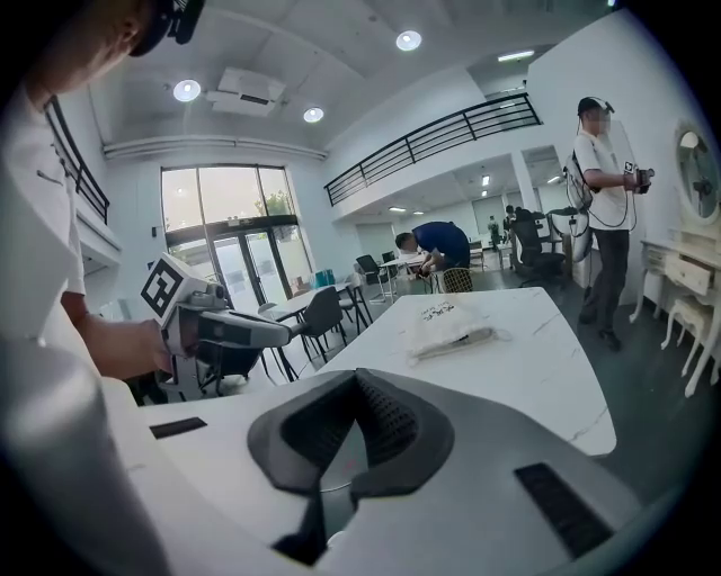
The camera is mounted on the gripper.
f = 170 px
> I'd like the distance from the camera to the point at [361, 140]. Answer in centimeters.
426.3
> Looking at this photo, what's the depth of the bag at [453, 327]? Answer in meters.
0.452
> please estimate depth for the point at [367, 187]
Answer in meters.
4.623
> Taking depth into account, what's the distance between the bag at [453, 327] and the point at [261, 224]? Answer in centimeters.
505.8
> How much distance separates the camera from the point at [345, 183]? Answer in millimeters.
5124
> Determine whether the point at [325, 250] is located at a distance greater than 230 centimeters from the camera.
yes
